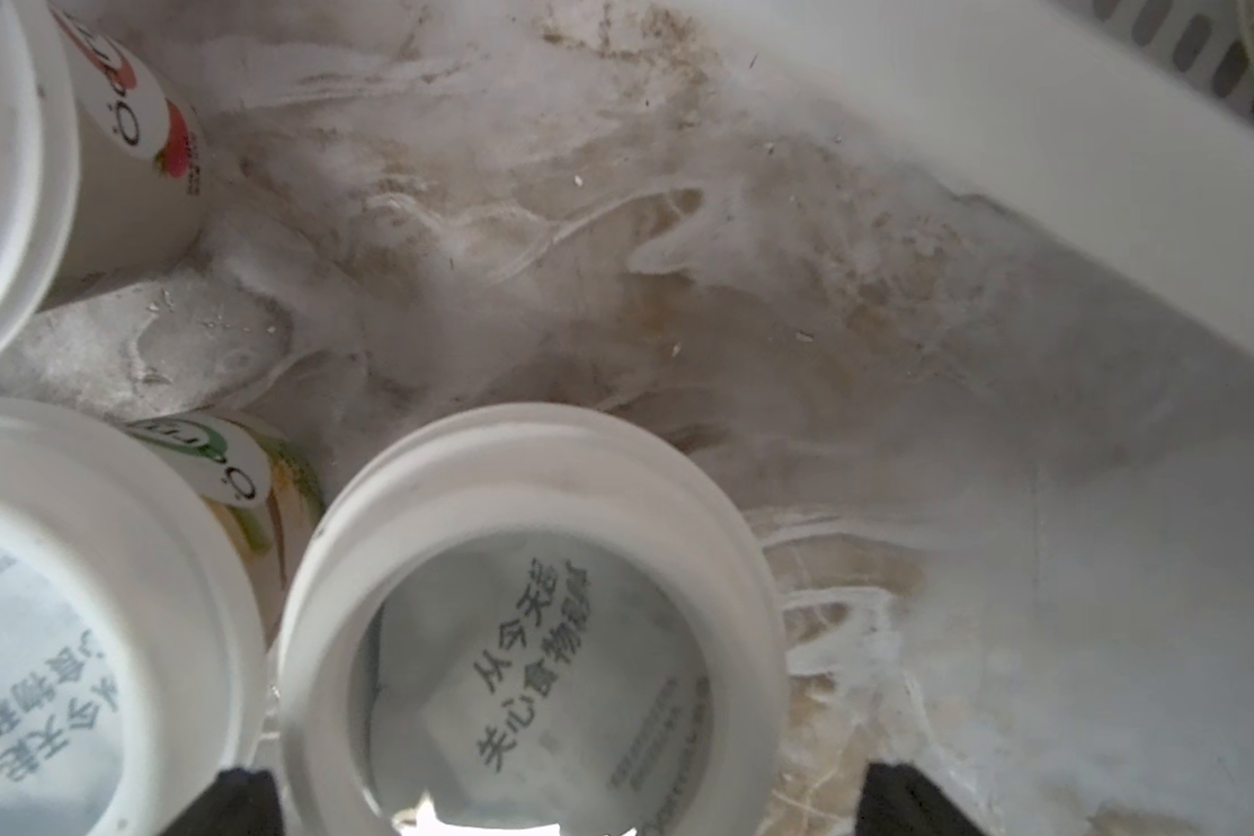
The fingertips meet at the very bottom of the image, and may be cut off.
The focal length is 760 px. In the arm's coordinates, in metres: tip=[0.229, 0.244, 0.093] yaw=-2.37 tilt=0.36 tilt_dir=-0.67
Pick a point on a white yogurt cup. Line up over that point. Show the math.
White yogurt cup: pixel (525, 740)
Spot straight below the gripper: (581, 763)
Error right in the picture ≈ -0.008 m
Error up in the picture ≈ 0.003 m
Picture right, in the arm's axes = (cos(yaw), sin(yaw)) = (cos(-2.37), sin(-2.37)) = (-0.717, -0.697)
Picture up, in the arm's axes = (-sin(yaw), cos(yaw)) = (0.697, -0.717)
Move = error right * picture right + error up * picture up = -0.008 * (-0.717, -0.697) + 0.003 * (0.697, -0.717) = (0.008, 0.003) m
Goal = tip + move = (0.229, 0.244) + (0.008, 0.003) = (0.237, 0.247) m
Length of the move = sqrt(0.008^2 + 0.003^2) = 0.009 m
Lined up before moving (within 0.02 m)? 0.009 < 0.02, so yes
